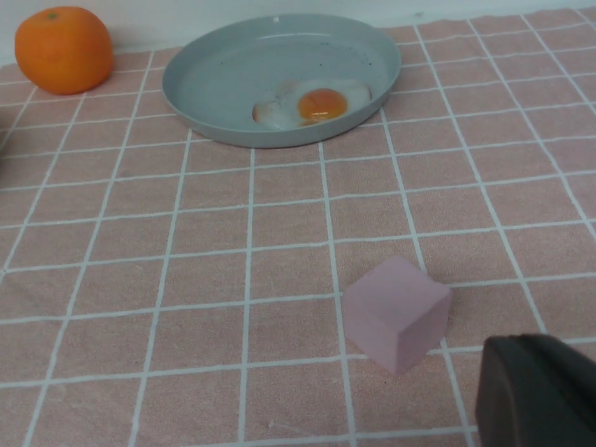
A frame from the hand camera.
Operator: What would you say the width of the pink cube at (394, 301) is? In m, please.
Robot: 0.049 m
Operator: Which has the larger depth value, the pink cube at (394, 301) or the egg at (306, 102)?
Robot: the egg
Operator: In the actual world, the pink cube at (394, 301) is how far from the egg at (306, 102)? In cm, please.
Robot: 22.8 cm
